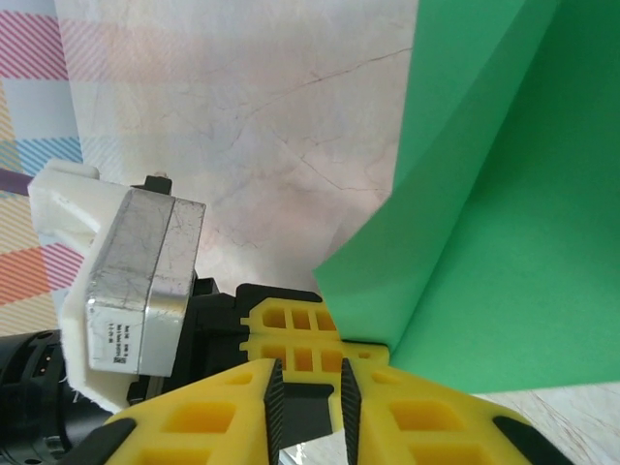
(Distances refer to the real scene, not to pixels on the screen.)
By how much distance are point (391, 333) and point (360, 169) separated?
7.1 cm

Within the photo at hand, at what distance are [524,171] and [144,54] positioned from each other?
31.7cm

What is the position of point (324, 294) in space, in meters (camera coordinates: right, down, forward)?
(0.007, 0.022, 0.139)

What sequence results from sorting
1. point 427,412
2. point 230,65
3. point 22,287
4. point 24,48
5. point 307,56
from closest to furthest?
1. point 427,412
2. point 307,56
3. point 230,65
4. point 24,48
5. point 22,287

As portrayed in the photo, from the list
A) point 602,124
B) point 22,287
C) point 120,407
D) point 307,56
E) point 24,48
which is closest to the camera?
point 602,124

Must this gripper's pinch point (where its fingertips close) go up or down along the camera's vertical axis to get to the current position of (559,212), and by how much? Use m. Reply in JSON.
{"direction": "up", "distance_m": 0.041}

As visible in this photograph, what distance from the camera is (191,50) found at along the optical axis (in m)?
0.26

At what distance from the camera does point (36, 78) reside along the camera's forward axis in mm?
562

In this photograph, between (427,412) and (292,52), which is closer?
(427,412)

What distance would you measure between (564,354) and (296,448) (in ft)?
0.66

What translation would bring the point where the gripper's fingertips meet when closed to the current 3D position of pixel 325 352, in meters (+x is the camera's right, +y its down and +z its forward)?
(0.007, 0.013, 0.061)

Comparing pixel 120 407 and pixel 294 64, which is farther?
pixel 294 64

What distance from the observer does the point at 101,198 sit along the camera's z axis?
111 mm

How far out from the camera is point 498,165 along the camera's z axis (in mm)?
120

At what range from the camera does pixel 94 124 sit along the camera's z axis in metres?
0.49

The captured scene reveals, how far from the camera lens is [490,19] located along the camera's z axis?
0.12 meters

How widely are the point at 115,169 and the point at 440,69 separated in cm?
43.3

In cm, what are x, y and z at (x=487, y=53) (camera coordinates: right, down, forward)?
(5.7, -5.6, 11.7)

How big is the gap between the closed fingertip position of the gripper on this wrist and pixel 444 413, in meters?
0.04

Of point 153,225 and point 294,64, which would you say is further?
point 294,64

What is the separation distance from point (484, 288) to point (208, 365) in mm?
104

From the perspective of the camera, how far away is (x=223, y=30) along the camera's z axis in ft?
0.74

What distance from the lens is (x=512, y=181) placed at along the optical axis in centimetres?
11.8

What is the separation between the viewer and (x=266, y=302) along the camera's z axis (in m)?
0.17

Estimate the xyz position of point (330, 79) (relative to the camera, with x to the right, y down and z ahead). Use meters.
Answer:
(0.011, -0.069, 0.170)

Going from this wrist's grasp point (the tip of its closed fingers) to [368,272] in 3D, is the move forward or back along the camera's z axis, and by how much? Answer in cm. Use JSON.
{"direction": "forward", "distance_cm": 3.4}

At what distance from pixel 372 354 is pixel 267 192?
113 mm
